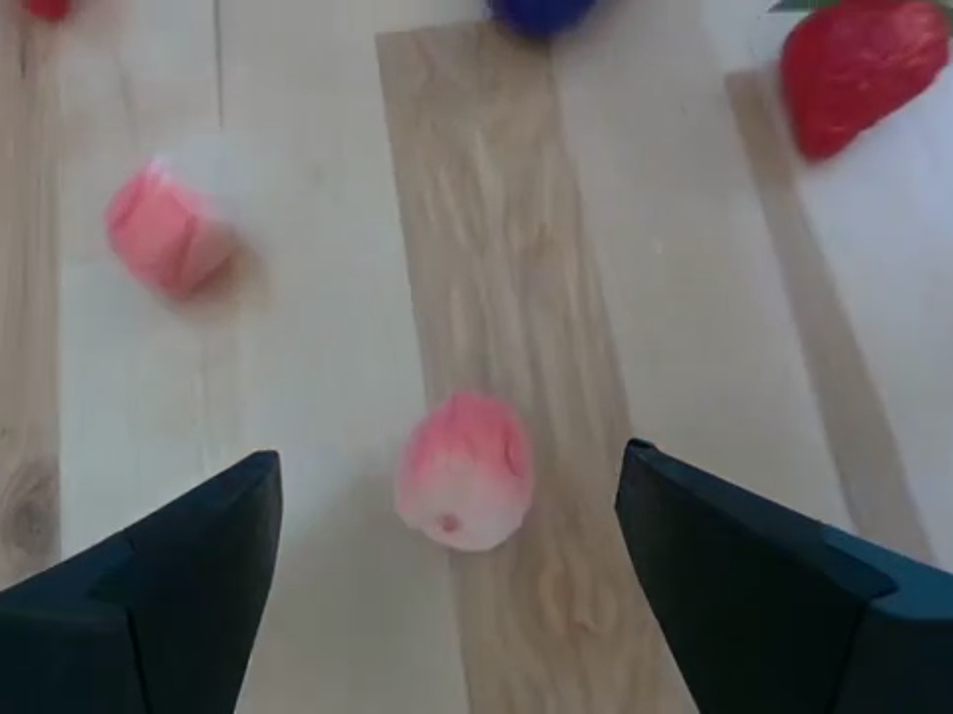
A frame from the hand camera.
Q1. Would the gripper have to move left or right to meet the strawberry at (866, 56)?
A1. Right

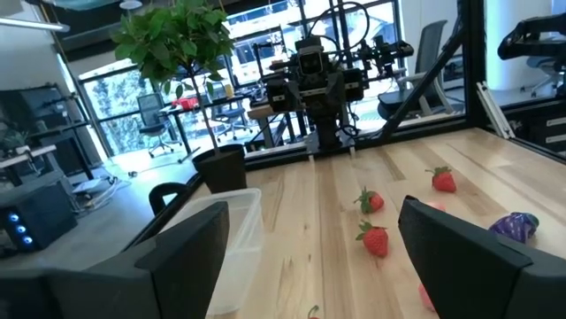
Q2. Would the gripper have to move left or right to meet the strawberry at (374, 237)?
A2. Right

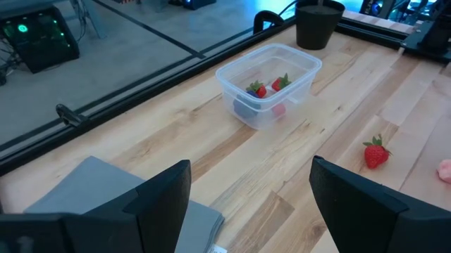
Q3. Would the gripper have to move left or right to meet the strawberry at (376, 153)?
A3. Right

